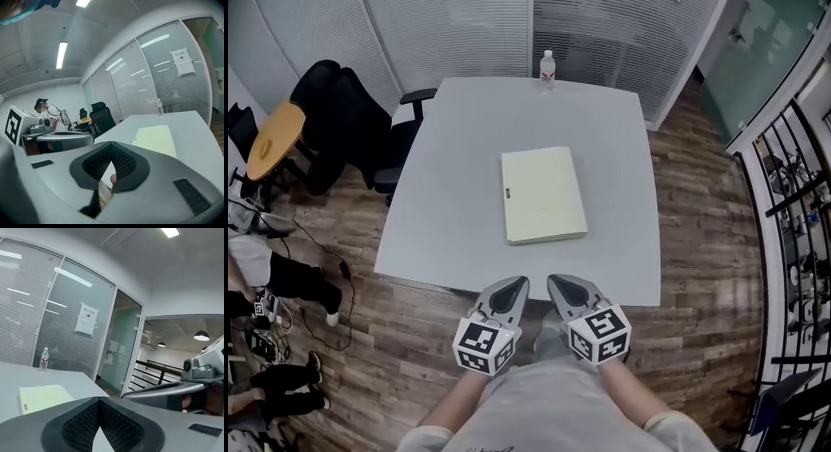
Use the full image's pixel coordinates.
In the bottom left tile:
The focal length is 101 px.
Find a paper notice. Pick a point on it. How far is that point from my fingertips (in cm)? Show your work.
Where the fingertips would meet: at (106, 394), depth ≈ 11.0 cm
Paper notice: at (86, 319), depth ≈ 158.2 cm
Ahead = object depth - fingertip depth = 158.2 - 11.0 = 147.2 cm
Right of the fingertips ≈ -22.8 cm
Down from the fingertips ≈ -51.6 cm
Total distance = √(ahead² + right² + down²) = √(147.2² + (-22.8)² + (-51.6)²) = 157.6 cm
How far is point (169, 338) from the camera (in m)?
3.520
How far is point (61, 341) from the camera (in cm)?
143.9
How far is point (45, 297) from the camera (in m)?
1.206
